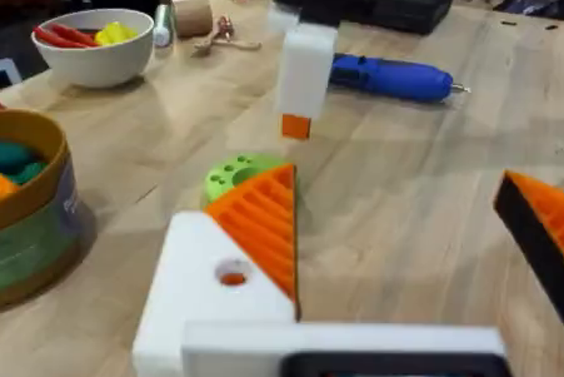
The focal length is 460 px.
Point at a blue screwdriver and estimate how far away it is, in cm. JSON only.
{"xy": [413, 82], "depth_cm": 56.3}
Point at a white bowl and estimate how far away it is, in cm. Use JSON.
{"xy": [99, 68], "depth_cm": 56.4}
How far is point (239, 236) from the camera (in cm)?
15.4
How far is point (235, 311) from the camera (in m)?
0.122
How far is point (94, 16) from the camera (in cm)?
65.5
